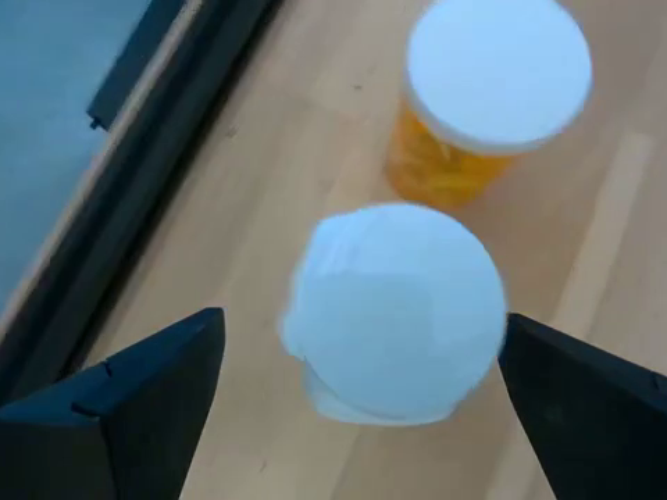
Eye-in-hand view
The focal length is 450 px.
Taken left-right from the claw, the orange bottle at (484, 97) is located 30 mm right.
To be in line with the white bottle at (393, 313), the fingertips should slide 3 mm right.
Counting only the direction the gripper points, the orange bottle at (484, 97) is ahead of the jaw tips by 20 mm.
In the end effector's frame, the orange bottle at (484, 97)'s up/down displacement from the approach line is 54 mm up.
The distance between the lens and the white bottle at (393, 313) is 83 mm.
